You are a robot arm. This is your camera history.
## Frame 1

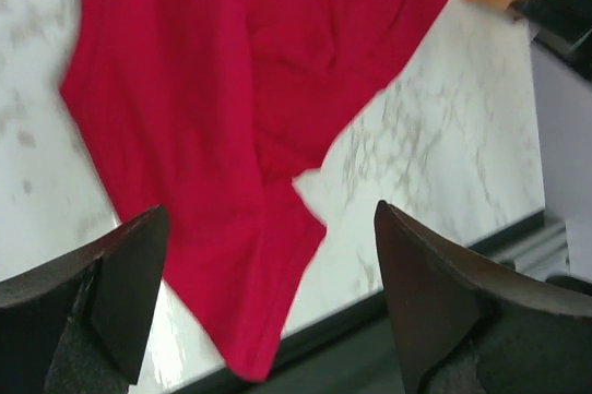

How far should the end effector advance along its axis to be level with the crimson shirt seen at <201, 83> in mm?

197

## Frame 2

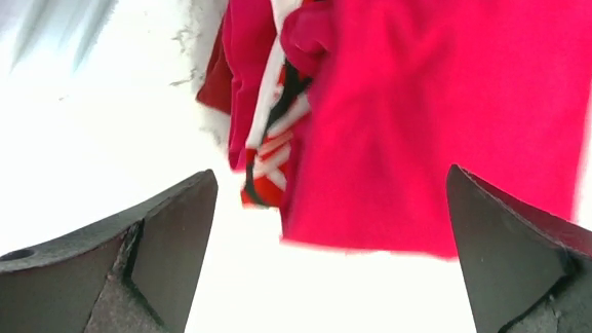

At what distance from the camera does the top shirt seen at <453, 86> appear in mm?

210

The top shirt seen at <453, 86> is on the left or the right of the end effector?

right

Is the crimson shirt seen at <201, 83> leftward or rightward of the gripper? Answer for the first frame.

left

